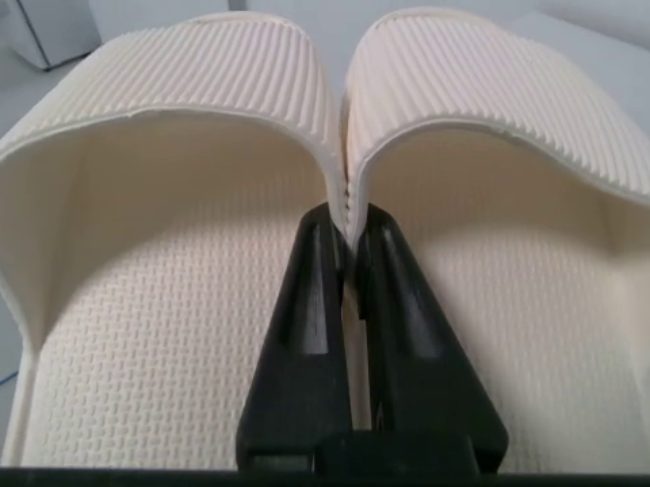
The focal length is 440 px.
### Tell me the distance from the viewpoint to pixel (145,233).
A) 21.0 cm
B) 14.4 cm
A)

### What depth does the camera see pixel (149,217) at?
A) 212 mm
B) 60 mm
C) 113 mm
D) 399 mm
A)

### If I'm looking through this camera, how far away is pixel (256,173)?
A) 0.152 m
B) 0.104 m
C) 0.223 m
C)

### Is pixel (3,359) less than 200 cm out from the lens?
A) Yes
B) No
A)

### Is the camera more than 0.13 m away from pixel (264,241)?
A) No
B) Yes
B)

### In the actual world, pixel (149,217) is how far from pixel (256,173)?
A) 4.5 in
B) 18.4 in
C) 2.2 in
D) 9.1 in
C)

